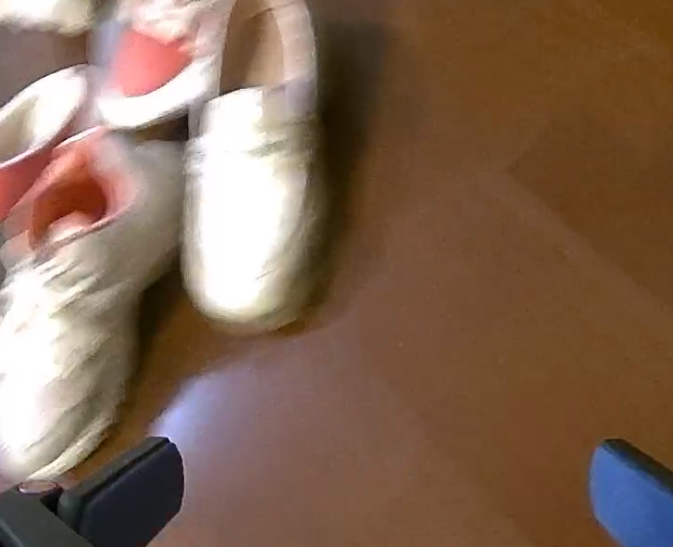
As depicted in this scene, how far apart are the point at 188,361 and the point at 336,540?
158 millimetres

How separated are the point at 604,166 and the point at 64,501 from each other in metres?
0.386

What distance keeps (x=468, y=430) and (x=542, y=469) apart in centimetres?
4.8

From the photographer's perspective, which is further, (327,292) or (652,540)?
(327,292)

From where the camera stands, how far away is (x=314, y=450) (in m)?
0.414

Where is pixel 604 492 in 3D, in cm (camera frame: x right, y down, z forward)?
(5.2, 4.3, 12.4)

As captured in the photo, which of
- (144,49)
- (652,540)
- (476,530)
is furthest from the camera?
(144,49)

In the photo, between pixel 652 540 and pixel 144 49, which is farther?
pixel 144 49

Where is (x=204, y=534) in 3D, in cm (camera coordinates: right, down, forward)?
(-8.7, 16.6, 42.1)

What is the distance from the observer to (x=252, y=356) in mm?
448

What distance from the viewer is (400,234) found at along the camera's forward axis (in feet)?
1.441

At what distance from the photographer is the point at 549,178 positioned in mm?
416

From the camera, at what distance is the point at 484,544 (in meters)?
0.363

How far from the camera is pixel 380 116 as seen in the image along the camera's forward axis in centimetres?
47.3

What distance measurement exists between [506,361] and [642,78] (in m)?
0.208

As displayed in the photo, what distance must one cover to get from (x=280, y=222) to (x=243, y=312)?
60 mm

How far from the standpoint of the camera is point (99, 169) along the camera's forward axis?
43.8 centimetres

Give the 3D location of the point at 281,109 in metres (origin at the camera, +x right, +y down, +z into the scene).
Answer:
(-0.034, -0.099, 0.414)

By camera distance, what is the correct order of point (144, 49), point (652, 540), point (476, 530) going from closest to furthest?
1. point (652, 540)
2. point (476, 530)
3. point (144, 49)

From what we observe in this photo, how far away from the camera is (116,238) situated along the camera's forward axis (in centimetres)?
41.8

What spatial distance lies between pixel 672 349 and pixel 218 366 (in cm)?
28.5

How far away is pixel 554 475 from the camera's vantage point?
1.186ft

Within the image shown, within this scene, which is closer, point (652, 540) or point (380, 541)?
point (652, 540)
